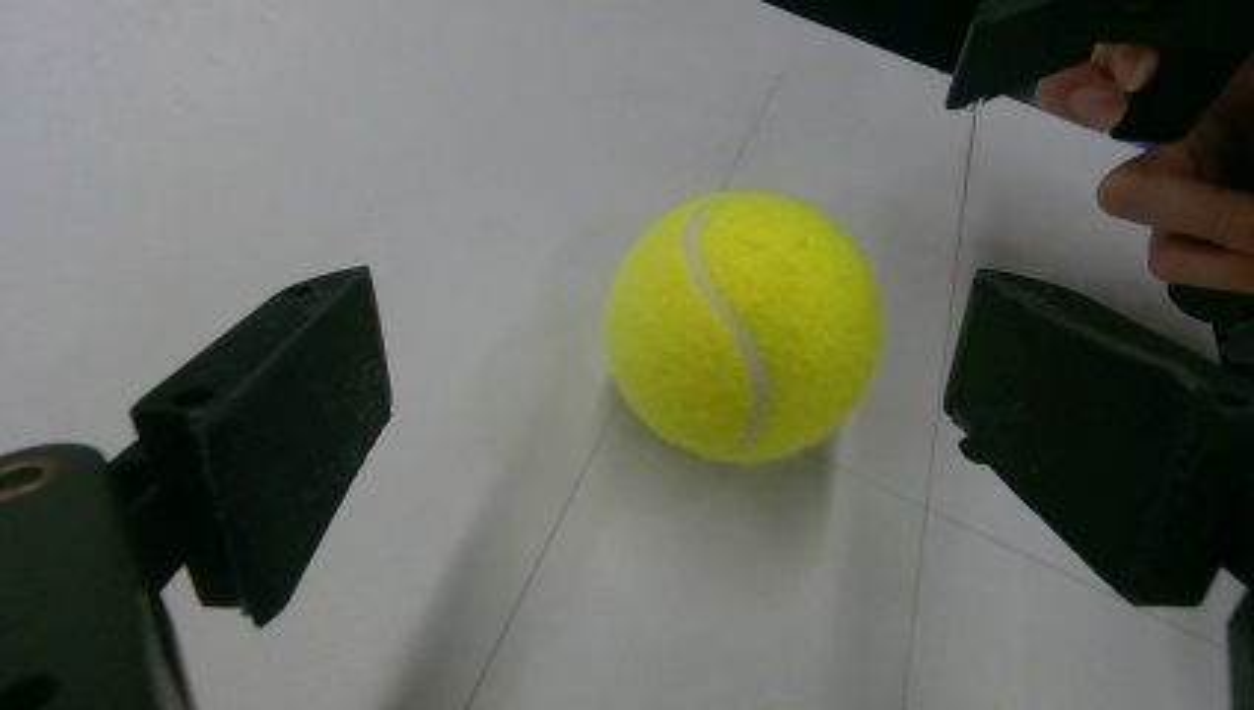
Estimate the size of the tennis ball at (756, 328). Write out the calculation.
True span ≈ 6.2 cm
Endpoints: (607, 328), (879, 328)
Apparent span = 879 - 607 = 272 px
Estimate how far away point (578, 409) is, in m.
0.178
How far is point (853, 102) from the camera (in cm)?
30.5
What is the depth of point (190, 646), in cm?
12.8
